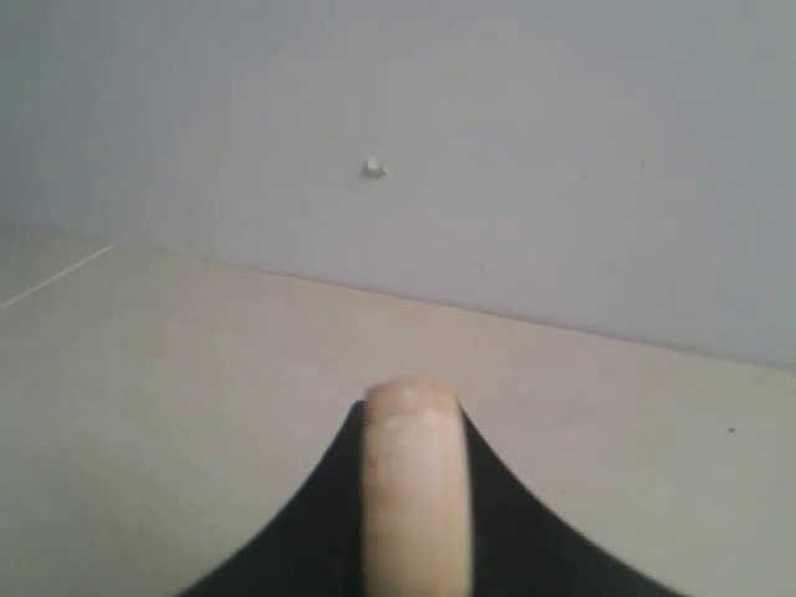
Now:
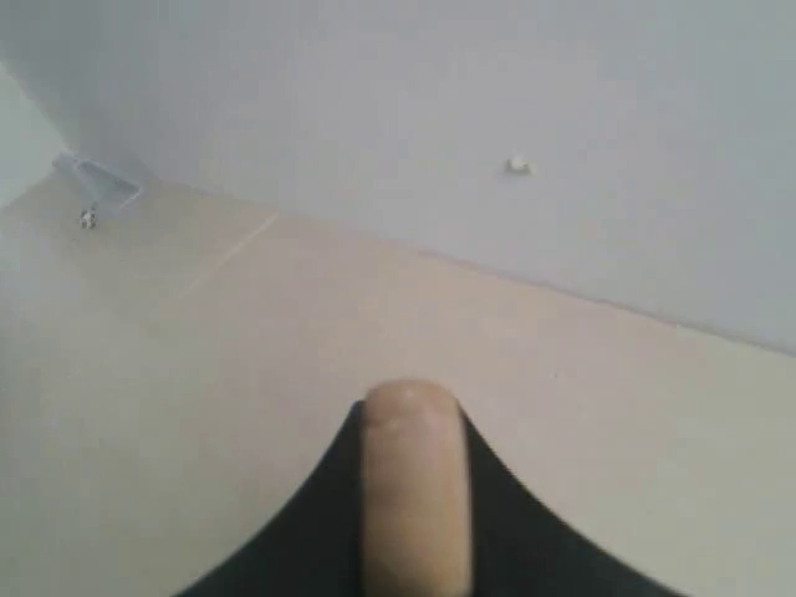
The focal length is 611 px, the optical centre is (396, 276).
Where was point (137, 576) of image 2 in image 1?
out of view
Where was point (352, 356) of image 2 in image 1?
[196, 348]
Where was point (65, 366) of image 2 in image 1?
out of view
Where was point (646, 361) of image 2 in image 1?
[482, 335]
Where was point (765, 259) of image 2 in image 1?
[579, 226]
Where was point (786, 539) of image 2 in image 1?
[599, 453]
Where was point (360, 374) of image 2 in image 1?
[203, 364]
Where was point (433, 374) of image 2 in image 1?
[283, 358]
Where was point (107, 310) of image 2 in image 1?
out of view
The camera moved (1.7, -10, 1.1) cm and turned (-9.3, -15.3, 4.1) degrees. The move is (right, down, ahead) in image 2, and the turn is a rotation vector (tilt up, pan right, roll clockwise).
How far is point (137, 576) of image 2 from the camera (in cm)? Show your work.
Match in image 1: out of view, so can't triangulate
Depth by eye ≈ 50.6 cm
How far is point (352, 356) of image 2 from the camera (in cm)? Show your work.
Match in image 1: (196, 348)
Lens distortion: small
Corrected for the turn = (196, 348) rotated by (9.3, 15.3, -4.1) degrees = (369, 255)
Parallax in y = 255 - 356 = -101 px
Pixels from centre = 255 - 276 = -21 px
Depth = (focal length · move down - pixels from centre · move ahead) / parallax = (611 · (-10) - (-21) · 1.1) / (-101) = (-6110 - (-23.1)) / (-101) = -6086.9 / (-101) = 60.3 cm
